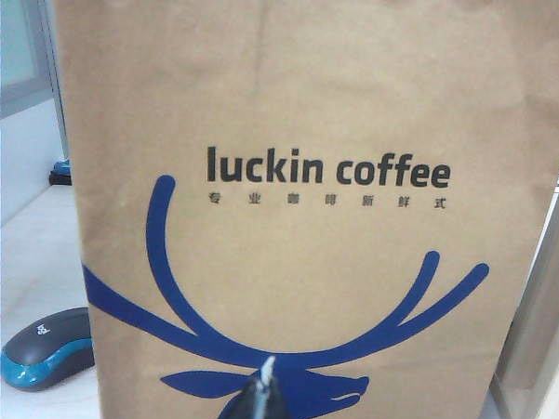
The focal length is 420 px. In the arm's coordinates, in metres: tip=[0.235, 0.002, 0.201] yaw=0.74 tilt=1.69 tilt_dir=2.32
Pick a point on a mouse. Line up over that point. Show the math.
Mouse: pixel (46, 348)
Going straight down, the gripper lands: below the picture
Offset right in the picture ≈ -0.177 m
Offset up in the picture ≈ 0.189 m
Picture right, in the arm's axes = (cos(yaw), sin(yaw)) = (cos(0.74), sin(0.74)) = (0.738, 0.674)
Picture up, in the arm's axes = (-sin(yaw), cos(yaw)) = (-0.674, 0.738)
Move = offset right · picture right + offset up · picture up = -0.177 · (0.738, 0.674) + 0.189 · (-0.674, 0.738) = (-0.258, 0.020) m
Goal = tip + move = (0.235, 0.002) + (-0.258, 0.020) = (-0.023, 0.022) m
Distance to move = √((-0.258)² + 0.020²) = 0.259 m
Lined up before moving (within 0.02 m)? 0.259 ≥ 0.02, so no
